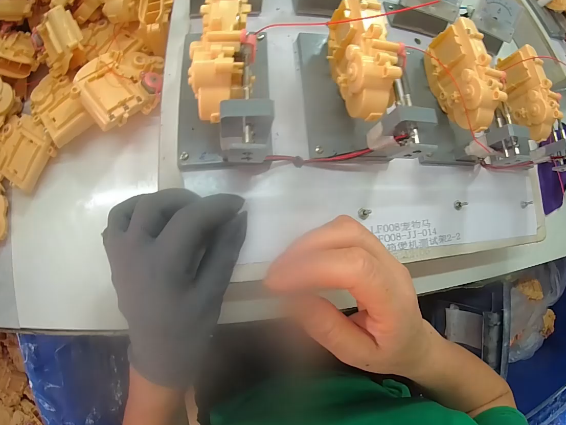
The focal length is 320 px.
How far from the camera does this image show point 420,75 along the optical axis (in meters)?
0.259

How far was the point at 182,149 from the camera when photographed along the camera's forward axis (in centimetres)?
21.6

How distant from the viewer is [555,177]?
0.357 metres

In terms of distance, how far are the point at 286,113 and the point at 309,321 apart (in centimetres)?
16.1

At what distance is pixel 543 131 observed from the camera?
0.217m

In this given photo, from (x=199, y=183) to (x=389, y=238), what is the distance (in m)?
0.153

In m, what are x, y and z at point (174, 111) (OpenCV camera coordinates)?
(-0.083, -0.078, 0.223)

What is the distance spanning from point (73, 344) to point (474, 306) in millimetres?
686

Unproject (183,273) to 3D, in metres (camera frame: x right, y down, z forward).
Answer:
(-0.058, 0.035, 0.176)

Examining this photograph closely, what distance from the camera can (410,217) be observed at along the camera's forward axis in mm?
248

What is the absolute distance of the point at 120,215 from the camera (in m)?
0.186

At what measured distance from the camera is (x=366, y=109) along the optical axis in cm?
19.0

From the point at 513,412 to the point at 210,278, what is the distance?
12.76 inches

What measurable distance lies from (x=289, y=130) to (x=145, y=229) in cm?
13.0

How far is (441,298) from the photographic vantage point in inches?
24.31

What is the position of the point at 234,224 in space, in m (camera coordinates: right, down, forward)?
(-0.032, 0.008, 0.204)

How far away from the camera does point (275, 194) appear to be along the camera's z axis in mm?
232
